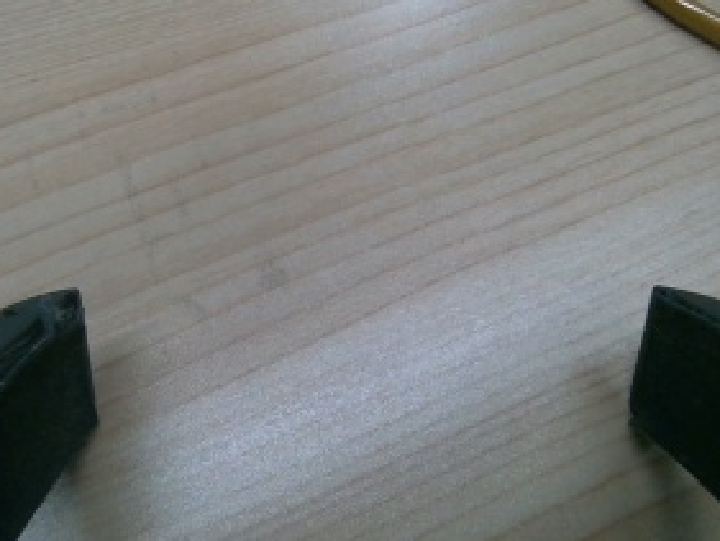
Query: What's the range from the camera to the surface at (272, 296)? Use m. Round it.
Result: 0.12
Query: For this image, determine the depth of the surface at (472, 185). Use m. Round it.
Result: 0.14
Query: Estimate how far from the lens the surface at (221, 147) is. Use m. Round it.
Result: 0.14
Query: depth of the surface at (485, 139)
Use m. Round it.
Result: 0.14
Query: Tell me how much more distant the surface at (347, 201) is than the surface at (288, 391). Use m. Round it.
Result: 0.02
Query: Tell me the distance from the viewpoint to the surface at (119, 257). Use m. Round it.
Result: 0.12
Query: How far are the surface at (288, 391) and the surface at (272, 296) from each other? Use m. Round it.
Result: 0.02
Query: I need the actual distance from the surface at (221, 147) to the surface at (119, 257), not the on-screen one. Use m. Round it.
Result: 0.04
